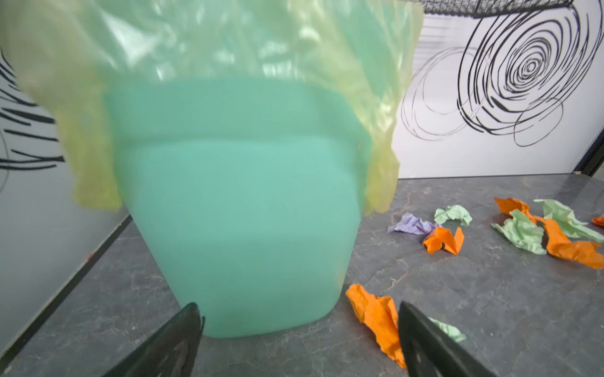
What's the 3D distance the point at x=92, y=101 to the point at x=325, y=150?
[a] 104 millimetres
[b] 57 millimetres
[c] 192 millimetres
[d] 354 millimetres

a

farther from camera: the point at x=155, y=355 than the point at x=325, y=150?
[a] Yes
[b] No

b

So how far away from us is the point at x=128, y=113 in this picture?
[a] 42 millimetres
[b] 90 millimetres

b

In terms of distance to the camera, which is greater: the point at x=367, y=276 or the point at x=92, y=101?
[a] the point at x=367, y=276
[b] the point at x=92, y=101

a

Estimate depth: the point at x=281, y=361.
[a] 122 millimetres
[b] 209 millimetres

b

